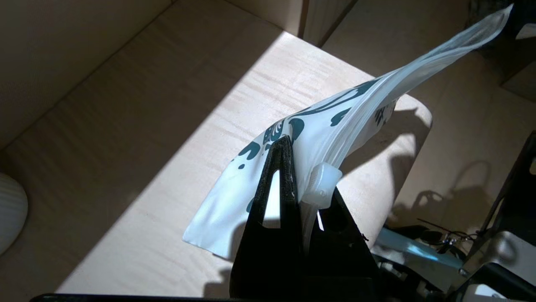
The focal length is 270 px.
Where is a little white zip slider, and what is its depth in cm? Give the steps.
Position in the image: (320, 188)
Endpoints: (313, 207), (330, 165)
Size in pixels = sqrt((330 - 313)^2 + (207 - 165)^2) = 45 px
True size ≈ 1.4 cm
Depth = focal length * true size / size in pixels = 270 * 1.4 / 45 = 8.4 cm
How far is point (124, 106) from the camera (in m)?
0.29
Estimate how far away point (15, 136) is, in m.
0.29
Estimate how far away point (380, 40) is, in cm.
137.8
